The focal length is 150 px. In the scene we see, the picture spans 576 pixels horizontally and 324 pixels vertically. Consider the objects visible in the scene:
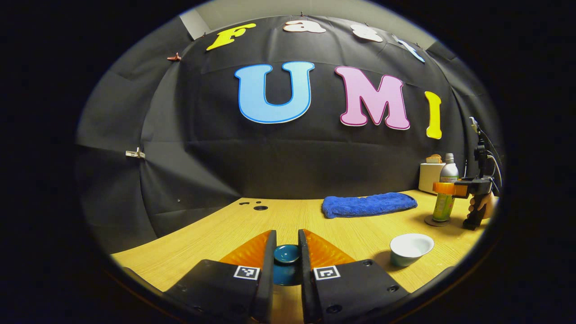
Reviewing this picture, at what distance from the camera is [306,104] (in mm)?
507

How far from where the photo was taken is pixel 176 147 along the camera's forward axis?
1.691 feet

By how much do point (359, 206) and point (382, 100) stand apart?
1.692 feet

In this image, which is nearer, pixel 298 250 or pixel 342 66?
pixel 298 250

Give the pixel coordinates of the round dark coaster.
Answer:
(431, 221)

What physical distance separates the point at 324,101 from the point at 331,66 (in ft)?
0.691

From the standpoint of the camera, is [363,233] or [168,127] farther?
[168,127]

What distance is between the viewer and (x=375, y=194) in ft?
1.866

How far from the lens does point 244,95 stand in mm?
504

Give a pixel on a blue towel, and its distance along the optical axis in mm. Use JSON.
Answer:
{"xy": [369, 204], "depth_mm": 416}

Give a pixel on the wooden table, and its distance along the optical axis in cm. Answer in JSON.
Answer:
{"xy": [215, 234], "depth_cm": 28.2}

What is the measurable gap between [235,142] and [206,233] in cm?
41.3

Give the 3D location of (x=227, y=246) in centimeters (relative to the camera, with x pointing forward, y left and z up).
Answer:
(23.3, 12.2, -18.7)

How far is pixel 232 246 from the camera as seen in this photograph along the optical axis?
237mm

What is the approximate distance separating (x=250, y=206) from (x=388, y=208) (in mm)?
494

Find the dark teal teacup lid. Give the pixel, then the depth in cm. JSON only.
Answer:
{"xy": [286, 253], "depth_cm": 10.4}

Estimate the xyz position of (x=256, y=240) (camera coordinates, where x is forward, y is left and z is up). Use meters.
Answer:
(0.116, 0.028, -0.078)

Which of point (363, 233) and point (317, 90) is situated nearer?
point (363, 233)

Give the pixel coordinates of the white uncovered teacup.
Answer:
(411, 248)

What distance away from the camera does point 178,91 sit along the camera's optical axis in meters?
0.477

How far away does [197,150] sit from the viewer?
571 mm

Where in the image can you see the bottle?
[443, 208]

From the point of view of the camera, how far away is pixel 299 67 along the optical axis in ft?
1.562
